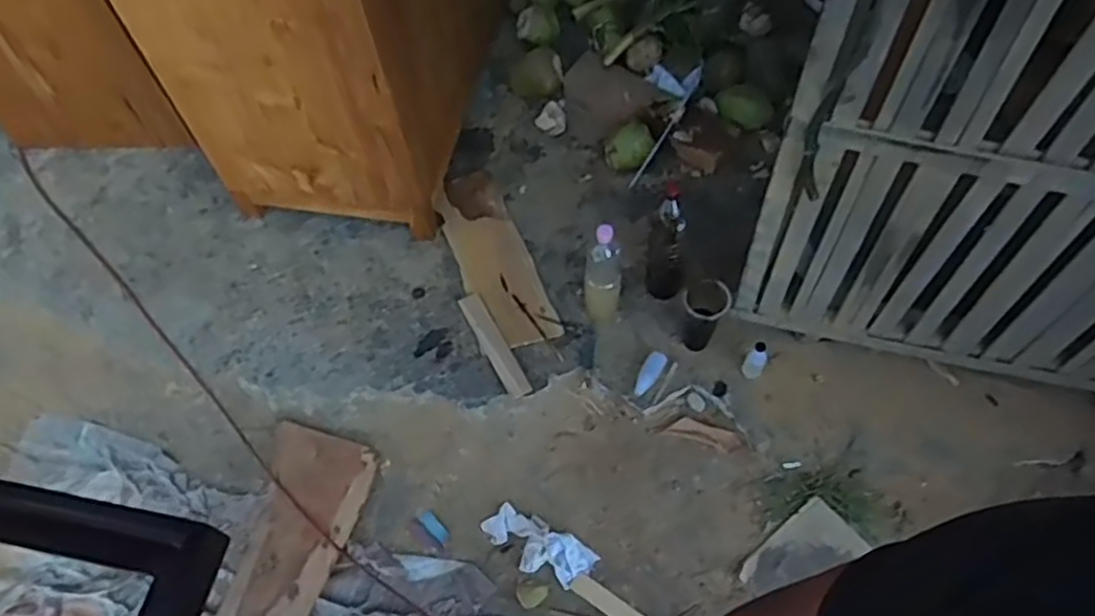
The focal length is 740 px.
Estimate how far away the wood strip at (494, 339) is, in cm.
164.3
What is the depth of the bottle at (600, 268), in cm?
157.1
